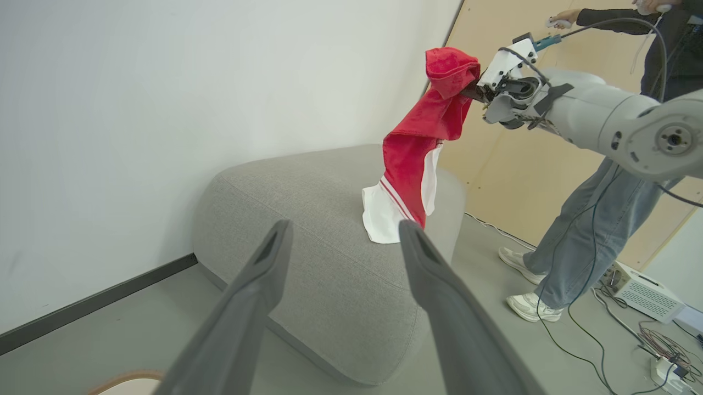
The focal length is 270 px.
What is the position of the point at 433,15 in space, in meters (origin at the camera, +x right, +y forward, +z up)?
(0.394, 1.252, 0.835)

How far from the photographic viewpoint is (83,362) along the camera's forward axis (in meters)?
0.46

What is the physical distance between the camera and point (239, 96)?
0.60 m

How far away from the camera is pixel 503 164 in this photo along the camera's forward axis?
161.1 cm

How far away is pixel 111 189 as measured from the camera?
47.1 cm

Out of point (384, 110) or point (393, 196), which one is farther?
point (384, 110)

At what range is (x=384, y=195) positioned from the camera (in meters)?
0.54

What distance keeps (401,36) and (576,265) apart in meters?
1.08

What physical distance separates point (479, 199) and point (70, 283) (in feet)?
6.03

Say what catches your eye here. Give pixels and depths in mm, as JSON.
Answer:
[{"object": "person", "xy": [582, 241], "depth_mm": 907}, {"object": "small white box", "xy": [643, 291], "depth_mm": 1327}]

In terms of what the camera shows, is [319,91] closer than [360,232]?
No

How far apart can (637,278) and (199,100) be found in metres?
2.10

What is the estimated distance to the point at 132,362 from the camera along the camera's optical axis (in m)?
0.49

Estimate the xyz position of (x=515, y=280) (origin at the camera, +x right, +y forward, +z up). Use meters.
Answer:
(0.755, 1.218, -0.408)

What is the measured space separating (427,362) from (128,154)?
0.82 m

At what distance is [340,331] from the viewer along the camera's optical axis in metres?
0.47

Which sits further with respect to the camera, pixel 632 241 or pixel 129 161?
pixel 632 241

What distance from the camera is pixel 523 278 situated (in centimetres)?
126.3
